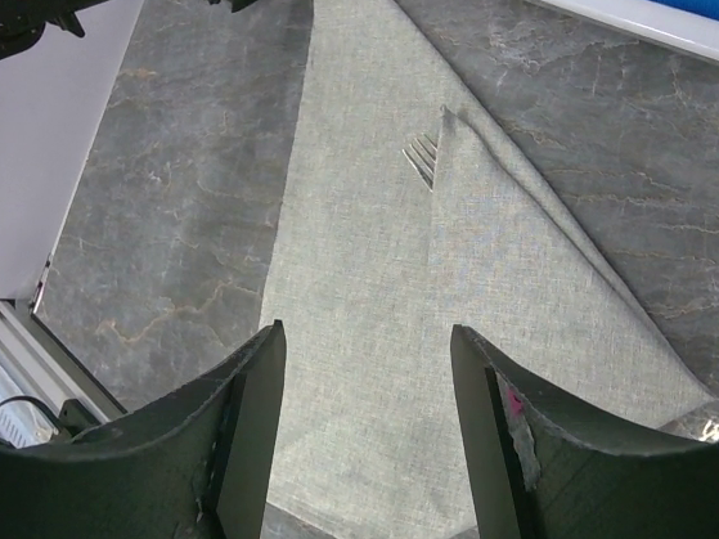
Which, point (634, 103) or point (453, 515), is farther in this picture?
point (453, 515)

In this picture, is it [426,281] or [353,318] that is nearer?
[426,281]

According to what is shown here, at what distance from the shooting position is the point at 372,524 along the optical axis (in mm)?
363

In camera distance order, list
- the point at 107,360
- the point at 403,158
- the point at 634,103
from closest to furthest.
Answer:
1. the point at 634,103
2. the point at 403,158
3. the point at 107,360

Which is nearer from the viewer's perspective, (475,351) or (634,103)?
(475,351)

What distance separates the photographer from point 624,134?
0.304 metres

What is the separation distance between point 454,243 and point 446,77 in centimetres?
12.0

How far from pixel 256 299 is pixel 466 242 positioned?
0.196 m

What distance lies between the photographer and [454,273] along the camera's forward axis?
13.71 inches

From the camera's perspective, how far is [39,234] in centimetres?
67.0

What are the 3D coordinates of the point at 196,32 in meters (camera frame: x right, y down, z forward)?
(-0.169, -0.246, 0.523)

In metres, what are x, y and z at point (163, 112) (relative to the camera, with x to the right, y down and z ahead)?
(-0.207, -0.166, 0.536)

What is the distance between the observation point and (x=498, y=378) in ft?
0.331

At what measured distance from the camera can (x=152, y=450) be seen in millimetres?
64

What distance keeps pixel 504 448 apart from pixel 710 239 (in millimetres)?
257

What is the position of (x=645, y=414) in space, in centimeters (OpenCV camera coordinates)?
(15.8, 8.1, 27.2)

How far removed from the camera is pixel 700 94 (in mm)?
285

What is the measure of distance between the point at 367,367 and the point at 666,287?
20.5 cm

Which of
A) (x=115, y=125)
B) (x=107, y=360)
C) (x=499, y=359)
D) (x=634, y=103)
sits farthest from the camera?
(x=115, y=125)

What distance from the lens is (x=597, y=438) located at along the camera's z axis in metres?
0.069

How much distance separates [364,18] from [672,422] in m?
0.360

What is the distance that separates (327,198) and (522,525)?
1.147 feet

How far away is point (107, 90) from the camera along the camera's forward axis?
1.962ft
